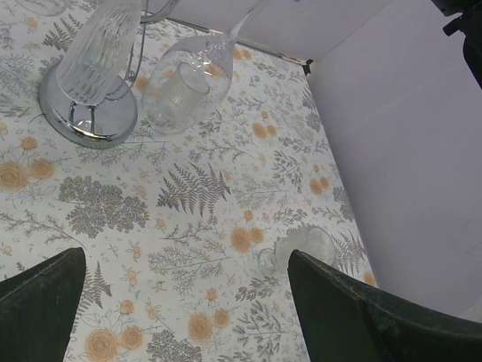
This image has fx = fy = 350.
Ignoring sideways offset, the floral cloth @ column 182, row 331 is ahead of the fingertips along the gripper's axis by 107 millimeters.
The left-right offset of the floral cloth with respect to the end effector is 10 millimeters left.
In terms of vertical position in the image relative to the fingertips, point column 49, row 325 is further down.
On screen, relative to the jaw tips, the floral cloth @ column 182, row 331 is lower.
